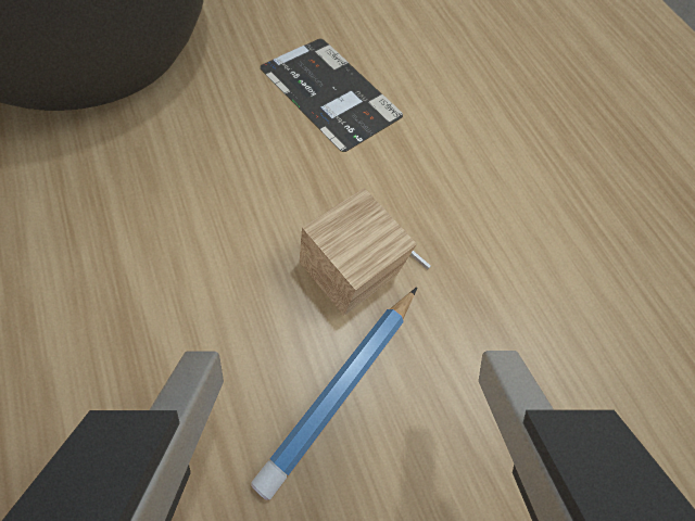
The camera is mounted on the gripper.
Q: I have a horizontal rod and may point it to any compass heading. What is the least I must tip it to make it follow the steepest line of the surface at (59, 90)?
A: 67°
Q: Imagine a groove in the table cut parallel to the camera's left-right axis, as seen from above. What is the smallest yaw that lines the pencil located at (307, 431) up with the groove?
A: 52°
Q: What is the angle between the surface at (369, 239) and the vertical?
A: 90°
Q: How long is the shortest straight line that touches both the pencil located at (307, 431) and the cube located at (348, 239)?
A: 11 millimetres
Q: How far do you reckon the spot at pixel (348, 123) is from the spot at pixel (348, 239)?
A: 108 millimetres
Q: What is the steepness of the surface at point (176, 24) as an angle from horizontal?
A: 75°
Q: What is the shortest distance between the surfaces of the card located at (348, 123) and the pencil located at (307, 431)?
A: 95 millimetres
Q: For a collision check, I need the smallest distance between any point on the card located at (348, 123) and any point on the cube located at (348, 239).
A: 51 millimetres
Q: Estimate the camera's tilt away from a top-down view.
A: 26°
